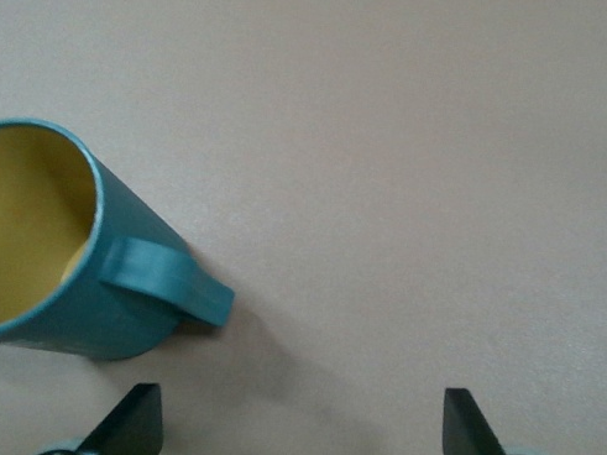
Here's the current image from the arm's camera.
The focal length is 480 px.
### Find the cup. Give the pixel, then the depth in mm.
(47,246), 238 millimetres

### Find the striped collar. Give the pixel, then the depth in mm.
striped collar not visible

